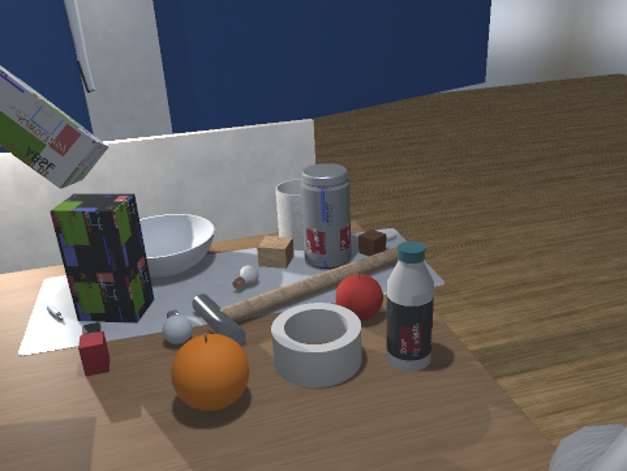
camera range to the cube at (x=372, y=243) (mm):
953
camera range to the jar at (x=326, y=215) (mm):
891
depth of the bowl at (x=175, y=239) (mm):
1019
depth of the block at (x=275, y=252) (mm):
935
